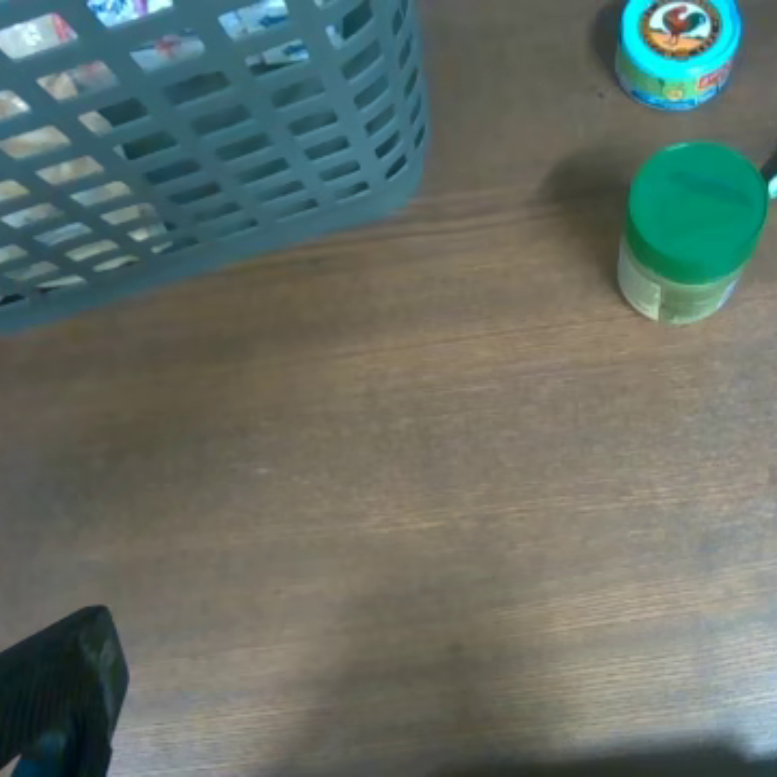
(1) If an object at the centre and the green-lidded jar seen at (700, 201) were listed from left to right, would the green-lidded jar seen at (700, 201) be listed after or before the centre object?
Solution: after
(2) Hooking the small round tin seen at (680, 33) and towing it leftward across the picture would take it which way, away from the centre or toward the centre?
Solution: toward the centre
